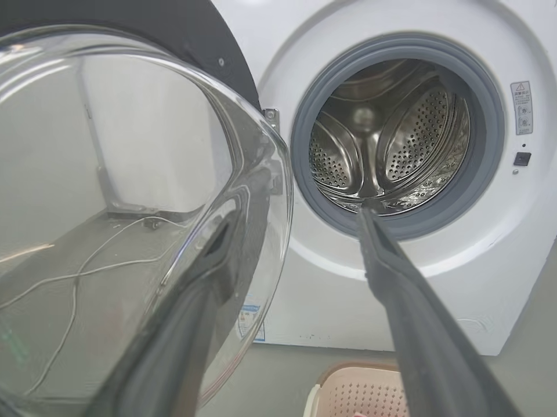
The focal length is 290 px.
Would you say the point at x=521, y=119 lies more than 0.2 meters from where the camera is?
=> yes
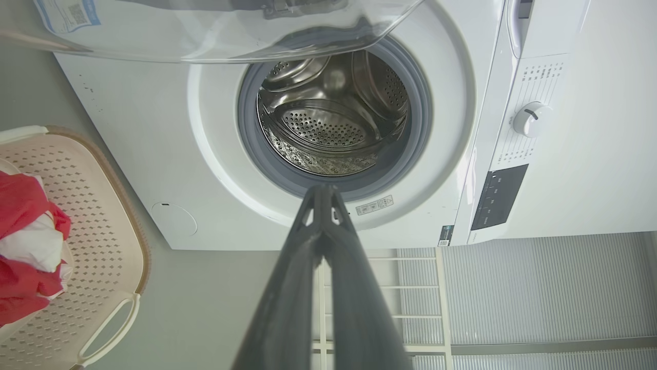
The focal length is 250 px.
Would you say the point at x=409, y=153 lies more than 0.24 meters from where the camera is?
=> yes
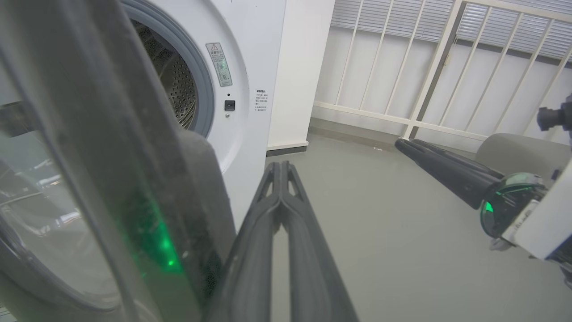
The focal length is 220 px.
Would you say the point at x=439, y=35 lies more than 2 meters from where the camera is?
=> no
